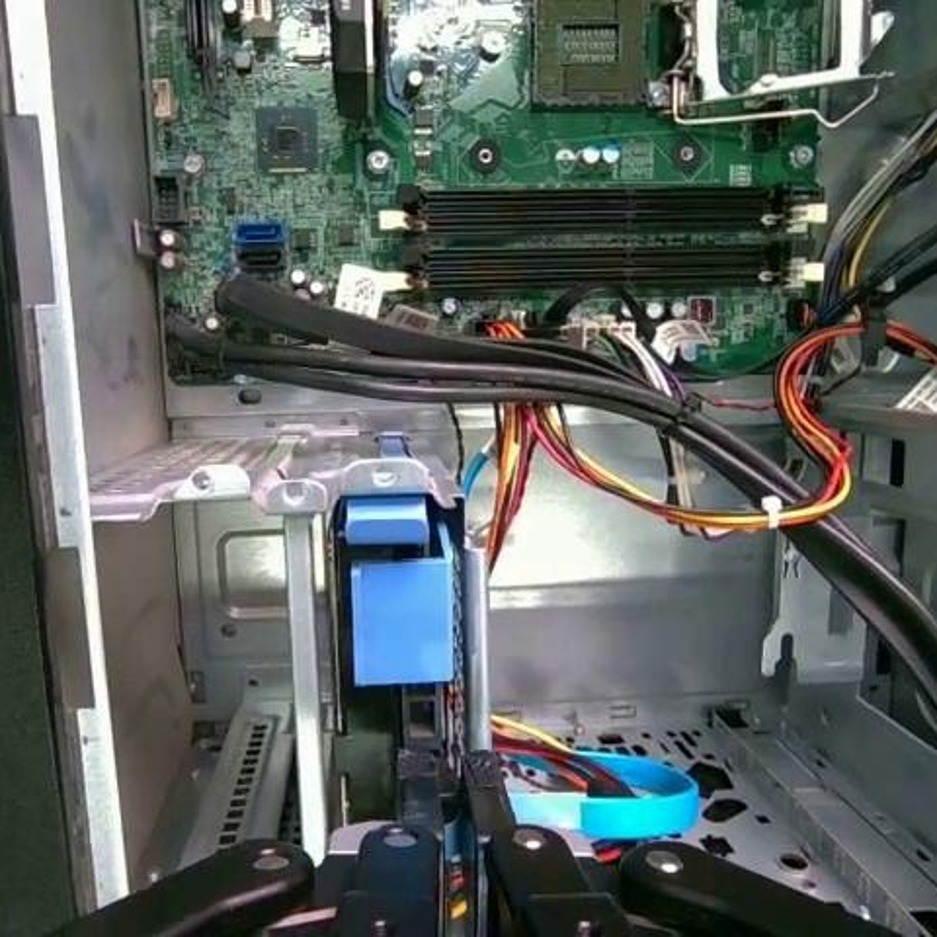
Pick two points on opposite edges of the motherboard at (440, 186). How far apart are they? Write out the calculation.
True size ~ 24.1 cm
Edges: (153, 186), (814, 186)
Size in pixels = 814 - 153 = 661 px
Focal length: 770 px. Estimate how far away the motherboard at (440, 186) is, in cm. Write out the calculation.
Distance = focal length * true size / size in pixels = 770 * 24.1 / 661 = 28.1 cm
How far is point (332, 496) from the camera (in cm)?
15.4
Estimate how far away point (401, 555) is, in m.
0.162
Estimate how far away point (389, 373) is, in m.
0.220
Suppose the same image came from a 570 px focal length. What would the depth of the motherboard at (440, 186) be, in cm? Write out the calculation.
Distance = focal length * true size / size in pixels = 570 * 24.1 / 661 = 20.8 cm
